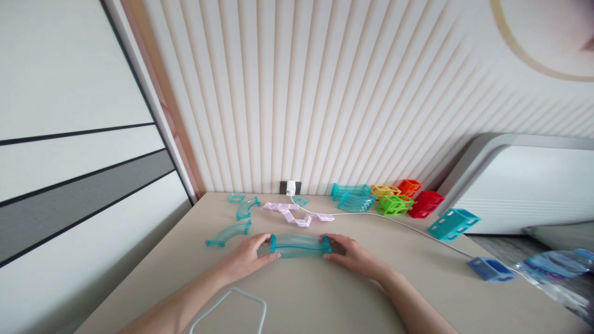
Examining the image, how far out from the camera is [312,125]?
45.5 cm

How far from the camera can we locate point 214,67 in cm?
35.4

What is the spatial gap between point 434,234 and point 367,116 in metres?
0.565

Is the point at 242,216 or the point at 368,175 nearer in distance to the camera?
the point at 242,216

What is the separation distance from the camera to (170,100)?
0.401 metres

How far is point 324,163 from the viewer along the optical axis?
54.9 centimetres

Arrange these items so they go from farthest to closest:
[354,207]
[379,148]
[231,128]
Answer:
1. [354,207]
2. [379,148]
3. [231,128]

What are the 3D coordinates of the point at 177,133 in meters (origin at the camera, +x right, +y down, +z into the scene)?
(-0.376, -0.125, 0.468)

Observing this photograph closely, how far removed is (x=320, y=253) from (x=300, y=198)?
259 millimetres

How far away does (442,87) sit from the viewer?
1.283ft

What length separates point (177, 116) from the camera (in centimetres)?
43.1

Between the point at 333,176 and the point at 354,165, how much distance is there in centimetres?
10.3

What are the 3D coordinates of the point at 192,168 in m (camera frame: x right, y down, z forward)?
(-0.389, 0.031, 0.558)

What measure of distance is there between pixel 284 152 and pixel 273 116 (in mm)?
164

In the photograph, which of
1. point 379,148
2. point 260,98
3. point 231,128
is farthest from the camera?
point 379,148

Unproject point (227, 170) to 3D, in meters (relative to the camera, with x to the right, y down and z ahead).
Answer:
(-0.256, 0.044, 0.564)

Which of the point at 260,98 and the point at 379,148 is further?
the point at 379,148

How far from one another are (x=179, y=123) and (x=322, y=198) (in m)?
0.652

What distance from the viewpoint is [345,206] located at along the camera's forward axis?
56.9 cm

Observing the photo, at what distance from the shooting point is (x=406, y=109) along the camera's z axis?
1.399 feet

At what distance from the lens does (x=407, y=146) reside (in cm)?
50.8

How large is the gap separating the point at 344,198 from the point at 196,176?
602 millimetres
